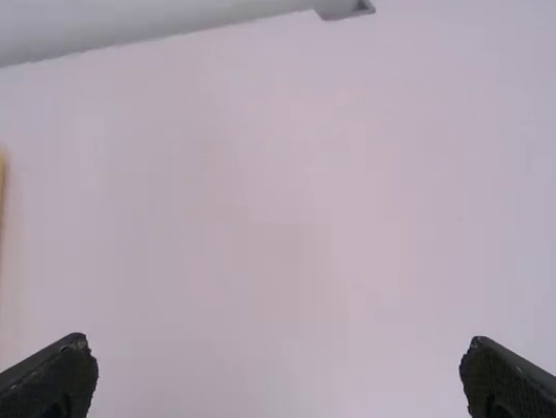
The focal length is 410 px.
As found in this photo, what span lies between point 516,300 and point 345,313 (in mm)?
109

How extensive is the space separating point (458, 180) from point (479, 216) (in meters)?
0.04

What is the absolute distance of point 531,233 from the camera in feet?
0.94

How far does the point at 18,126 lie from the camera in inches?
14.13

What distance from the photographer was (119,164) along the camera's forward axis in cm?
33.0

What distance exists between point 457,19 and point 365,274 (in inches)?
13.53

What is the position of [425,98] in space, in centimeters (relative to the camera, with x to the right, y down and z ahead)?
(13.4, -10.1, 37.4)

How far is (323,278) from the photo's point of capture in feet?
0.88

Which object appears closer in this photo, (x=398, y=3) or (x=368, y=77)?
(x=368, y=77)

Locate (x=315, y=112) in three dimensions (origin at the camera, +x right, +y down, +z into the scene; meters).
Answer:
(0.033, -0.085, 0.363)

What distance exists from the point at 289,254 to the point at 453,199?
0.13 meters

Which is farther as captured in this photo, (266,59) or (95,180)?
(266,59)

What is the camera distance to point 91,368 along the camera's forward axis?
94 mm

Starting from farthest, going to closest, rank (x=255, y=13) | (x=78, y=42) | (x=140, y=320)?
(x=255, y=13) > (x=78, y=42) > (x=140, y=320)

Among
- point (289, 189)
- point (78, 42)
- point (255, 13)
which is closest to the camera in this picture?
point (289, 189)

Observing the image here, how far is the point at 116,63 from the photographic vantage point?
41.3 centimetres

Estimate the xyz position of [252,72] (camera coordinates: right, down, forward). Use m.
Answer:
(-0.025, -0.133, 0.400)

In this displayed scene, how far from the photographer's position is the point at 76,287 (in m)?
0.27

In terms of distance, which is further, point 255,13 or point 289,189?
point 255,13

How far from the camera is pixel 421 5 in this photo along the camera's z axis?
0.47 meters

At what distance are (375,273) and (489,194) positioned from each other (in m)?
0.12

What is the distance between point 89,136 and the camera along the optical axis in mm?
350

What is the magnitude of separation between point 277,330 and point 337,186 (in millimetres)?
120
